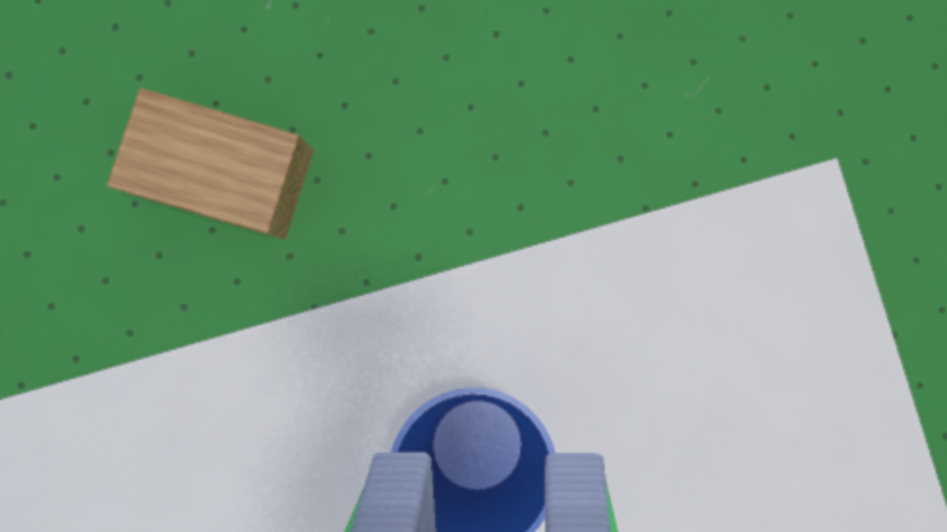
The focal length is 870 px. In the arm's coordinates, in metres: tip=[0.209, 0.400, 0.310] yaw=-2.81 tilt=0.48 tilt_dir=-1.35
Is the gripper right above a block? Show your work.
Block: pixel (211, 163)
Where the gripper would land: (493, 372)
Gap right in the image ≈ -0.147 m
Gap up in the image ≈ 0.110 m
Image right, in the arm's axes = (cos(yaw), sin(yaw)) = (cos(-2.81), sin(-2.81)) = (-0.946, -0.326)
Image up, in the arm's axes = (-sin(yaw), cos(yaw)) = (0.326, -0.946)
Move = gap right · image right + gap up · image up = -0.147 · (-0.946, -0.326) + 0.110 · (0.326, -0.946) = (0.175, -0.056) m
Target = tip + move = (0.209, 0.400) + (0.175, -0.056) = (0.384, 0.344) m
Length of the move = √(0.175² + (-0.056)²) = 0.184 m
Lined up (within 0.02 m)? 0.184 ≥ 0.02, so no
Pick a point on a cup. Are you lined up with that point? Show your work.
Cup: pixel (480, 469)
Where the gripper would land: (493, 372)
Gap right in the image ≈ -0.007 m
Gap up in the image ≈ -0.053 m
Image right, in the arm's axes = (cos(yaw), sin(yaw)) = (cos(-2.81), sin(-2.81)) = (-0.946, -0.326)
Image up, in the arm's axes = (-sin(yaw), cos(yaw)) = (0.326, -0.946)
Move = gap right · image right + gap up · image up = -0.007 · (-0.946, -0.326) + (-0.053) · (0.326, -0.946) = (-0.011, 0.052) m
Target = tip + move = (0.209, 0.400) + (-0.011, 0.052) = (0.198, 0.452) m
Length of the move = √((-0.011)² + 0.052²) = 0.053 m
Lined up (within 0.02 m)? 0.053 ≥ 0.02, so no
